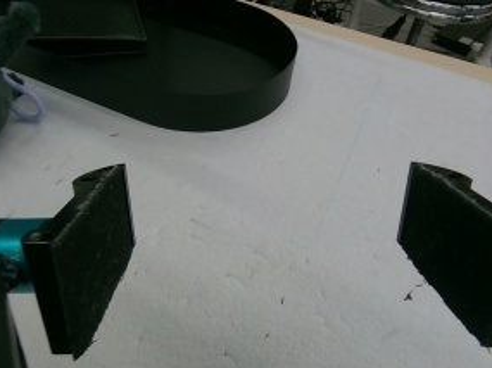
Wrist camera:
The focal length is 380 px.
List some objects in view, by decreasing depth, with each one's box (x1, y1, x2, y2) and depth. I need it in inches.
1. black cable: [382, 16, 407, 40]; 35.6 in
2. black oval tray: [9, 0, 297, 131]; 12.5 in
3. black wallet: [28, 0, 147, 57]; 12.1 in

